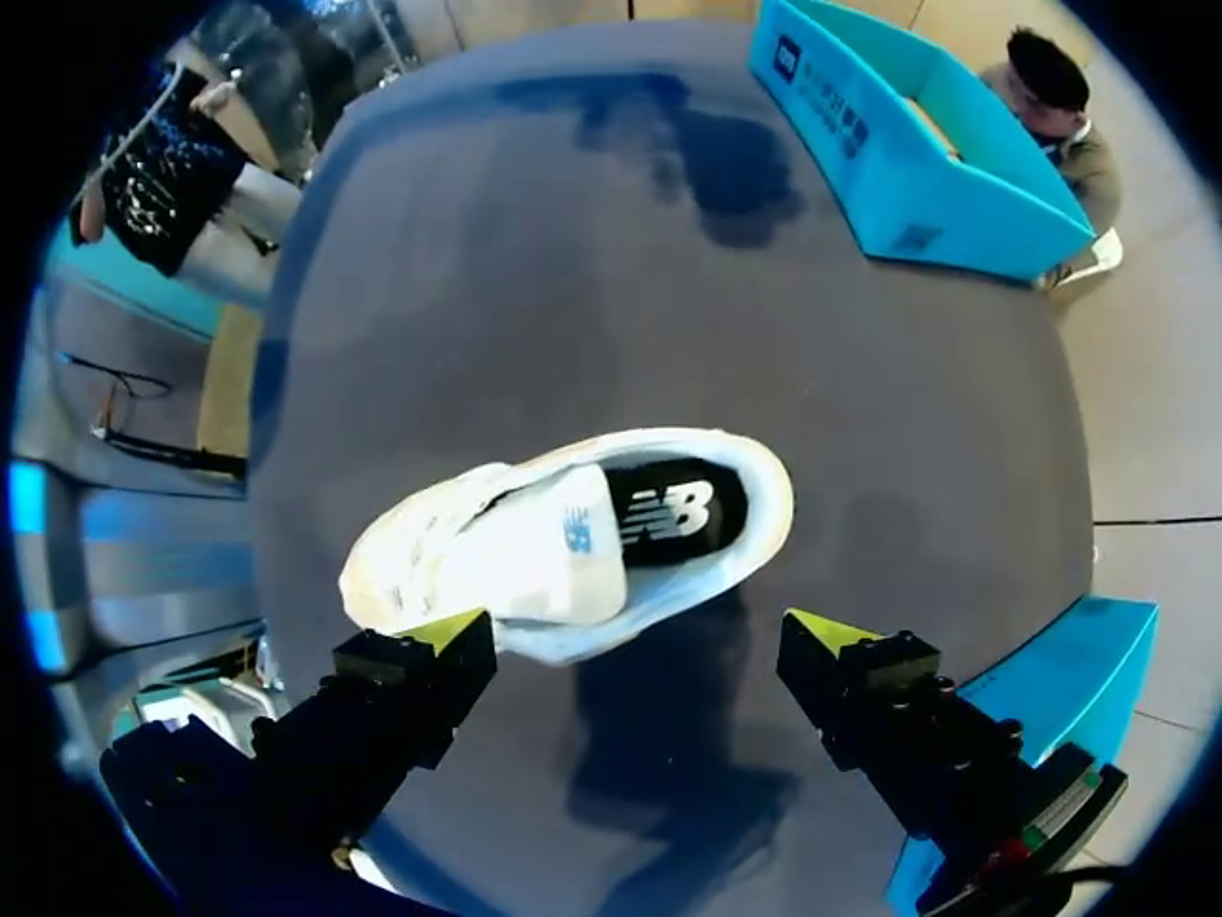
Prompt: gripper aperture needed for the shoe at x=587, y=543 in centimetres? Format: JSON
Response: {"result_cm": 9.2}

